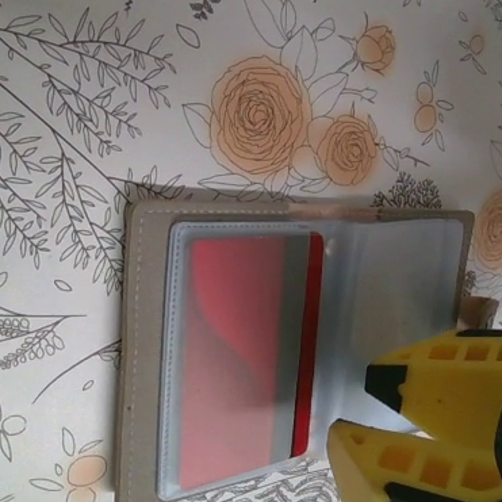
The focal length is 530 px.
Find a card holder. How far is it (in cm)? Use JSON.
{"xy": [261, 305], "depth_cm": 18.0}
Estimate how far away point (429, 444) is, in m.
0.155
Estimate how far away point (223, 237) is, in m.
0.170
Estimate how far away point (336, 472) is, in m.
0.172
